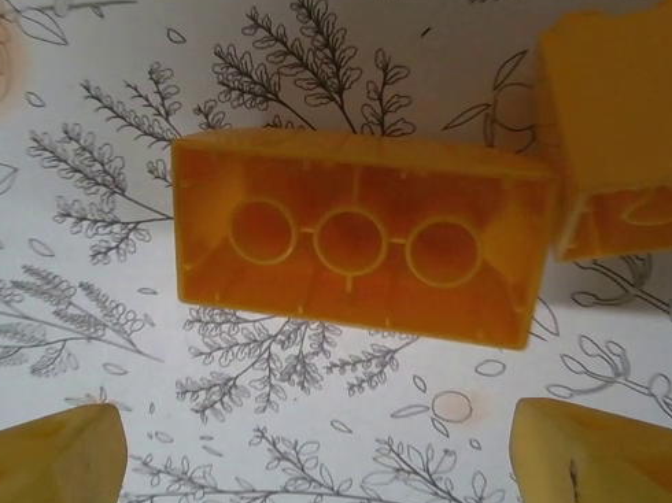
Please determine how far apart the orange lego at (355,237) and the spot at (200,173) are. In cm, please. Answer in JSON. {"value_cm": 3.0}
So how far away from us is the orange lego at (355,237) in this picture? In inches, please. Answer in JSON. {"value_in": 3.8}
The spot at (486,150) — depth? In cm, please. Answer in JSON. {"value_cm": 10.0}
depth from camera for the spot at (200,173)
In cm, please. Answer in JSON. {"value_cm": 9.3}
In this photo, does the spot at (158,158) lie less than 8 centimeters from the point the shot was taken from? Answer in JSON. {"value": false}
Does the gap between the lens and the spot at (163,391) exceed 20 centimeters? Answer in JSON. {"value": false}
